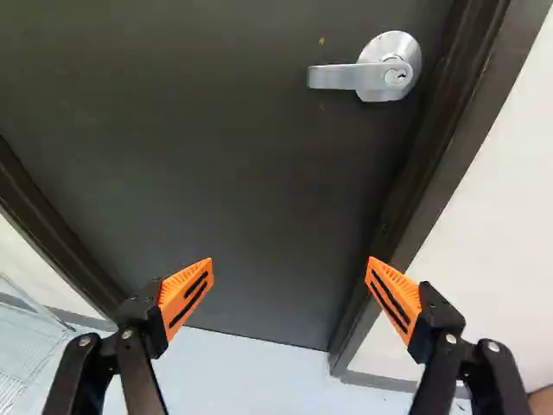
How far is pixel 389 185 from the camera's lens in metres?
0.38

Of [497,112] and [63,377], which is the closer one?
[63,377]

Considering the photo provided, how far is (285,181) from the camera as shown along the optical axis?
40.8 cm

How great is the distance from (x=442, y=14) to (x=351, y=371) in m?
0.99

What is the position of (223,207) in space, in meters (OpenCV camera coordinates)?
(-0.139, -0.018, 0.478)

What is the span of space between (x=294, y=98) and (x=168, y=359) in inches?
43.84

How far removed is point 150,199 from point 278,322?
611 millimetres

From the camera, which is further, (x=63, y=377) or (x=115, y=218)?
(x=115, y=218)

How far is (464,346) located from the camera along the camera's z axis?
10.3 cm

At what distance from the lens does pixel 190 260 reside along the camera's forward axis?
0.63m

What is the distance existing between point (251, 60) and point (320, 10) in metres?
0.11

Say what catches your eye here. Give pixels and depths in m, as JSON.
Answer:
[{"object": "silver lever handle", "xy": [389, 74], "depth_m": 0.231}]

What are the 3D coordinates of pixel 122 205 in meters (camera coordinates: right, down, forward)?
(-0.417, -0.027, 0.532)

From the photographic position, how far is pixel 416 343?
115mm

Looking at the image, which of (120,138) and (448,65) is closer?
(448,65)

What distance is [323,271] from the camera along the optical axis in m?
0.56

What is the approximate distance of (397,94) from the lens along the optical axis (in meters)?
0.28

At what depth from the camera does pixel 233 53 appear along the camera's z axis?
29.5 centimetres
